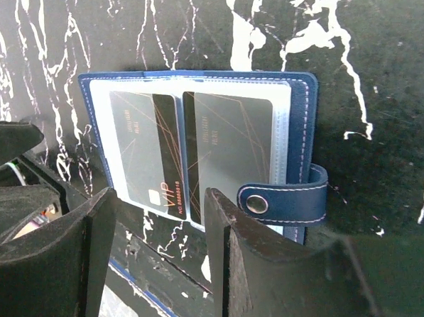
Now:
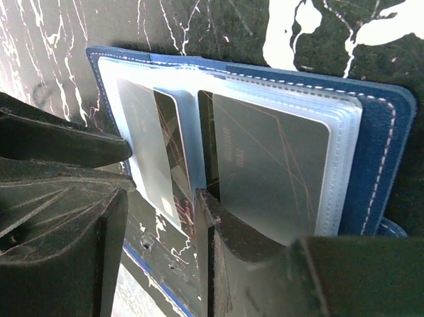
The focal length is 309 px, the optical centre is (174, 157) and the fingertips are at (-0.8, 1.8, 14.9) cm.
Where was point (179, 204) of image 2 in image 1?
[167, 188]
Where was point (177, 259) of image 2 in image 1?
[162, 257]
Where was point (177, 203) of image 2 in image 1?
[165, 189]
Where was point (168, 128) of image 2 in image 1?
[165, 121]
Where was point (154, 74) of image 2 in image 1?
[151, 85]
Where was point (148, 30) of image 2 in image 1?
[146, 55]
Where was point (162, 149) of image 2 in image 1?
[155, 142]
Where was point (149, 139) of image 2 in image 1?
[141, 137]
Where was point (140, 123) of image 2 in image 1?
[133, 125]
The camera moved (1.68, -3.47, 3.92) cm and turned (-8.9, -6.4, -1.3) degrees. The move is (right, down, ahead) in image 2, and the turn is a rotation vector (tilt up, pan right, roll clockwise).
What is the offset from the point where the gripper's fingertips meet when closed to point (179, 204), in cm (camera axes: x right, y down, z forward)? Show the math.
Match in image 1: (167, 188)
Lens distortion: small
With the camera's turn undone = (167, 188) rotated by (8.9, 6.4, 1.3) degrees = (201, 140)
Shift in y = 140 − 204 = -64 px
Pixels from centre = 140 − 157 = -17 px
Depth = (focal length × move down − pixels from centre × move ahead) / shift = (309 × (-3.47) − (-17) × 3.92) / (-64) = (-1072.23 − (-66.64)) / (-64) = -1005.59 / (-64) = 15.7 cm
Right of the camera = (x − centre x) × depth / focal length = (179 − 174) × 15.7 / 309 = 0.3 cm
Down from the camera = (y − centre y) × depth / focal length = (204 − 157) × 15.7 / 309 = 2.4 cm
From the fingertips = (right, down, depth) − fingertips = (0.3, 2.4, 15.7) − (-0.8, 1.8, 14.9) = (1.1, 0.6, 0.8) cm
Is that point where the fingertips would close? yes
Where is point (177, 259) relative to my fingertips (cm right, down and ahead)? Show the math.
Match in image 1: (162, 257)
Lens distortion: small
With the camera's turn undone = (162, 257) rotated by (8.9, 6.4, 1.3) degrees = (195, 206)
Shift in y = 206 − 259 = -53 px
Pixels from centre = 206 − 157 = 49 px
Depth = (focal length × move down − pixels from centre × move ahead) / shift = (309 × (-3.47) − 49 × 3.92) / (-53) = (-1072.23 − 192.08) / (-53) = -1264.31 / (-53) = 23.9 cm
Right of the camera = (x − centre x) × depth / focal length = (177 − 174) × 23.9 / 309 = 0.2 cm
Down from the camera = (y − centre y) × depth / focal length = (259 − 157) × 23.9 / 309 = 7.9 cm
From the fingertips = (right, down, depth) − fingertips = (0.2, 7.9, 23.9) − (-0.8, 1.8, 14.9) = (1.0, 6.1, 9.0) cm
Is that point where the fingertips would close? no
